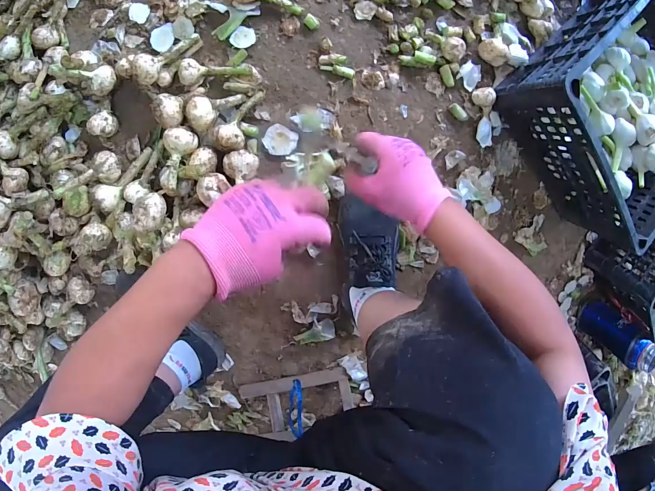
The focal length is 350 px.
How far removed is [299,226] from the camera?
0.288m

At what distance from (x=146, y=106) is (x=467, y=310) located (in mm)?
522

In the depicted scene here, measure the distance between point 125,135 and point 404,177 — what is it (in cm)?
44.8

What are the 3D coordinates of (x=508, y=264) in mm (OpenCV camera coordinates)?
(187, 18, 326)

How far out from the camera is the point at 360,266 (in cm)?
51.6

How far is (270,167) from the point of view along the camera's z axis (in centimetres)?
54.1

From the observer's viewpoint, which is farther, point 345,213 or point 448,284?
point 345,213

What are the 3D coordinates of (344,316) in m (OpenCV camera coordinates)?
(0.032, 0.128, 0.627)

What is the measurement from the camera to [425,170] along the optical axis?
361 millimetres

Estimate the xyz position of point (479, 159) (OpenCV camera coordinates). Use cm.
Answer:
(26.9, -14.9, 56.2)

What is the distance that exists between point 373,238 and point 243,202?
28.4 centimetres

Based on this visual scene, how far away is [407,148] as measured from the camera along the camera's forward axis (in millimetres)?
356

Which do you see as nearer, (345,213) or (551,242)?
(345,213)

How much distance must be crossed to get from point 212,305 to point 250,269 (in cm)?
37.6

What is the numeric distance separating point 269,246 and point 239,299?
366mm

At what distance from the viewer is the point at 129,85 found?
0.458 m

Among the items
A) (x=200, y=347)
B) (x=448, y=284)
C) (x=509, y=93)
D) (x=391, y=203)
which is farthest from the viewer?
(x=200, y=347)

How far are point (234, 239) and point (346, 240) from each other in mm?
281

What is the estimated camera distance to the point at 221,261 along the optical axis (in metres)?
0.268

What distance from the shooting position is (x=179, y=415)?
714mm

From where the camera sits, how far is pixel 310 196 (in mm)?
294

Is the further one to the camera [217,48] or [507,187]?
[507,187]

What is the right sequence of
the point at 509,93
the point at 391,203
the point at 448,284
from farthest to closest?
the point at 509,93 → the point at 391,203 → the point at 448,284
